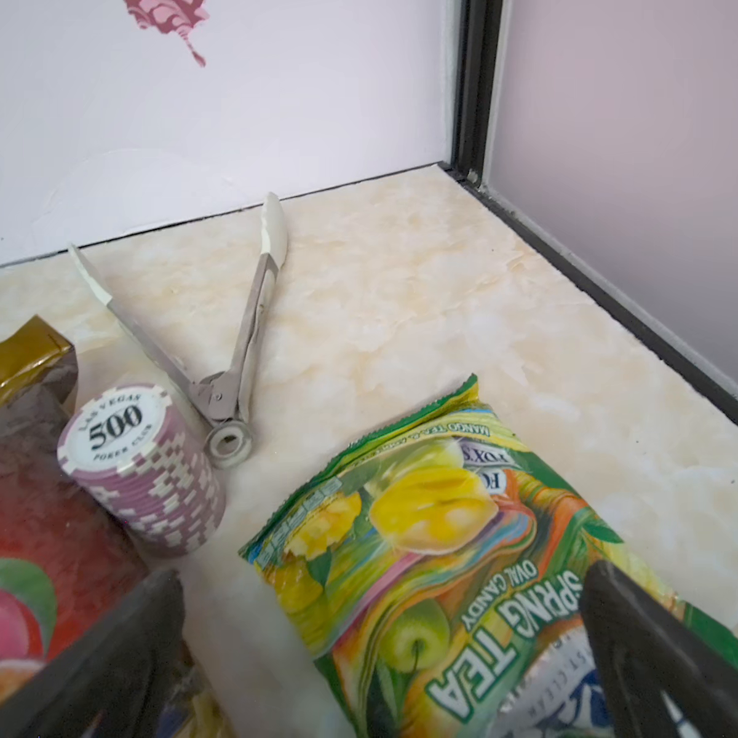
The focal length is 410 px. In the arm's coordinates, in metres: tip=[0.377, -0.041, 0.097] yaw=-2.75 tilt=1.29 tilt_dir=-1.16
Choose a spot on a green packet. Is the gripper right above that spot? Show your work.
Green packet: pixel (424, 557)
Going straight down, the gripper lands at: (386, 636)
Error right in the picture ≈ 0.013 m
Error up in the picture ≈ 0.022 m
Picture right, in the arm's axes = (cos(yaw), sin(yaw)) = (cos(-2.75), sin(-2.75)) = (-0.924, -0.382)
Picture up, in the arm's axes = (-sin(yaw), cos(yaw)) = (0.382, -0.924)
Move = error right × picture right + error up × picture up = 0.013 × (-0.924, -0.382) + 0.022 × (0.382, -0.924) = (-0.004, -0.025) m
New position = tip + move = (0.377, -0.041) + (-0.004, -0.025) = (0.373, -0.066) m
Distance to move = √((-0.004)² + (-0.025)²) = 0.025 m
Lined up (within 0.02 m)? 0.025 ≥ 0.02, so no
